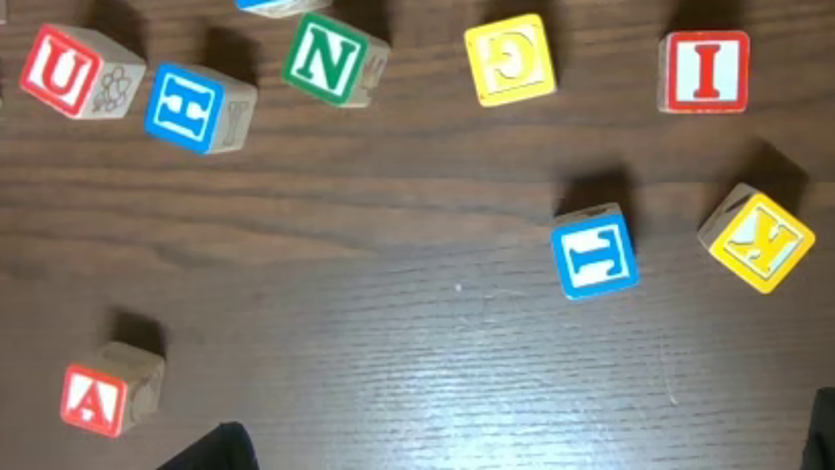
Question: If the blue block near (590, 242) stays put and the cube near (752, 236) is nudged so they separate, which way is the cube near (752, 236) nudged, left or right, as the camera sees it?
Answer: Right.

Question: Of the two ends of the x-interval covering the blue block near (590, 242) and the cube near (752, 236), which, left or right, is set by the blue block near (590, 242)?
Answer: Left.

